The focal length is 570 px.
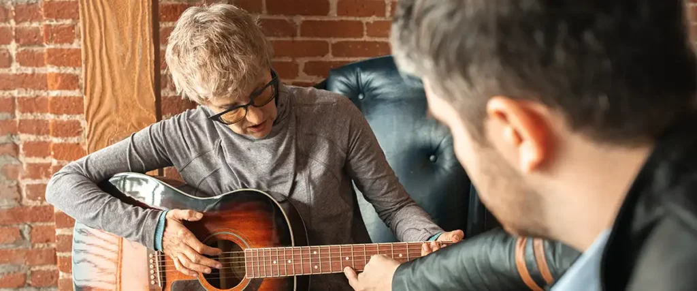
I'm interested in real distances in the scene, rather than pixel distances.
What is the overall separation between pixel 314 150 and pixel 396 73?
1.76 feet

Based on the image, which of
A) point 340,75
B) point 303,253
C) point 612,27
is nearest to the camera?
point 612,27

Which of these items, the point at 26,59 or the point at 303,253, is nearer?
the point at 303,253

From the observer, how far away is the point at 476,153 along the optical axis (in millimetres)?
580

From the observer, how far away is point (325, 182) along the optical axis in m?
1.49

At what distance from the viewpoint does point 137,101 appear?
1.64 m

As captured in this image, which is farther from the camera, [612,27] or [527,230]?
[527,230]

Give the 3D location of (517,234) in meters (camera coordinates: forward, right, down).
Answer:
(0.62, 0.18, 0.10)

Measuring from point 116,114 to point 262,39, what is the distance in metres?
0.56

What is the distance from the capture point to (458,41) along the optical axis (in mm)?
510

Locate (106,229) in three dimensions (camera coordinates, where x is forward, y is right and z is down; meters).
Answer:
(1.46, -0.62, 0.21)

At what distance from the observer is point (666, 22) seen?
47cm

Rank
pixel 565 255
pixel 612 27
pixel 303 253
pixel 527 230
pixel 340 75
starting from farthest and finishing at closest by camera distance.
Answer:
pixel 340 75
pixel 303 253
pixel 565 255
pixel 527 230
pixel 612 27

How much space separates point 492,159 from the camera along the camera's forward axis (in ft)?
1.86

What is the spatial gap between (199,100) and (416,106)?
787 millimetres

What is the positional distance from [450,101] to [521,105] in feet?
0.28

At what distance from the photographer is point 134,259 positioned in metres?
1.48

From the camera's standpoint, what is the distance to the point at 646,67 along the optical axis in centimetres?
47

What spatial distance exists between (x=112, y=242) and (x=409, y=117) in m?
0.97

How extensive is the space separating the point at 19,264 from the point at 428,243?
1615mm

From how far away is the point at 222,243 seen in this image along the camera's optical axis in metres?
1.45

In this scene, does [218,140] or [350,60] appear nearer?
[218,140]

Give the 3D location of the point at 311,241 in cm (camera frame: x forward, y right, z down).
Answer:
(151, -10, 25)
